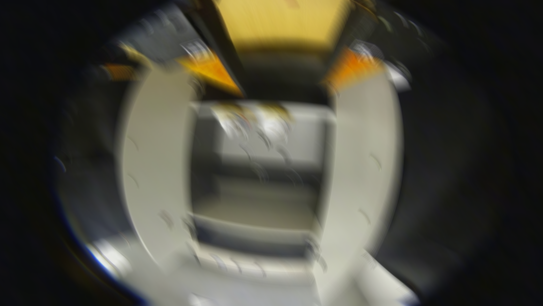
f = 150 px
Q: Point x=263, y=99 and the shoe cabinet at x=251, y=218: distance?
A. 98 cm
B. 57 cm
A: B.
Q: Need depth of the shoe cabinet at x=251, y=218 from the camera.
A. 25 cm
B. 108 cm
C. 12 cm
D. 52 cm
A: D.
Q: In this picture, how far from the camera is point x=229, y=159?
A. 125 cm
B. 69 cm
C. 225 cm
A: B.
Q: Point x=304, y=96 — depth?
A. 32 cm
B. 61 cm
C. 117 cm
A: B.
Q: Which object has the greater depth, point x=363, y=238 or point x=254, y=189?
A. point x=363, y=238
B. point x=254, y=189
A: B.
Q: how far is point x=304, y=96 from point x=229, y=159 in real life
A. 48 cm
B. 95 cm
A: A.
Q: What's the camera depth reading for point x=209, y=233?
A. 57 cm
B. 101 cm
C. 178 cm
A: A.
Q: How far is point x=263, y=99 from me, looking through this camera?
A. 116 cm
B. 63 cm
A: B.
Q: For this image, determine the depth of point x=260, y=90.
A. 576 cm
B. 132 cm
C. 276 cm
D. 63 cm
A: D.
